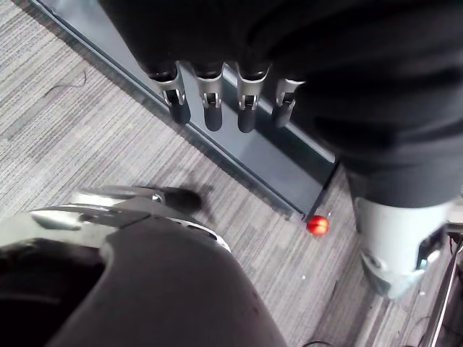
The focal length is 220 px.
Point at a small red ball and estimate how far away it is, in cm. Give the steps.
Position in the image: (317, 224)
Endpoints: (307, 225), (328, 225)
Size in the image = 328 − 307 = 21 px
Physical size ≈ 5.9 cm
Depth = focal length × physical size ÷ size in the image = 220 × 5.9 ÷ 21 = 61.8 cm
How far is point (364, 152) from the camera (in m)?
0.104
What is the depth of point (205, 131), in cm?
47.3
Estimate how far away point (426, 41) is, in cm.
6.5
